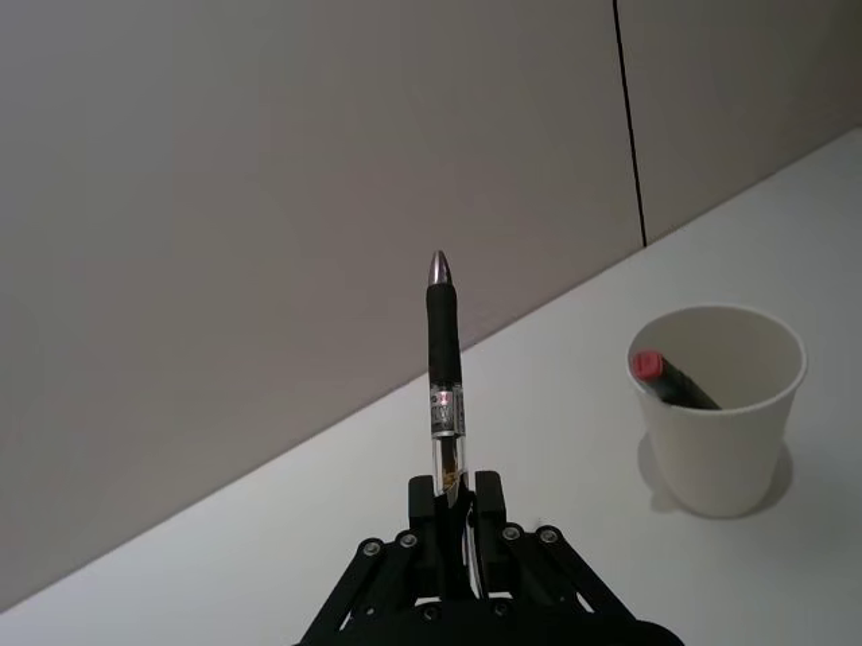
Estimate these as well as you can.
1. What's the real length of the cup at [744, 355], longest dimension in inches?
4.8 in
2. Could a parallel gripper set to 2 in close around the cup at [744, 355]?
nope
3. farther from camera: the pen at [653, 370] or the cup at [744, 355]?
the cup
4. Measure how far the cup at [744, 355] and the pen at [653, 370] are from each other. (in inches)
4.1 in
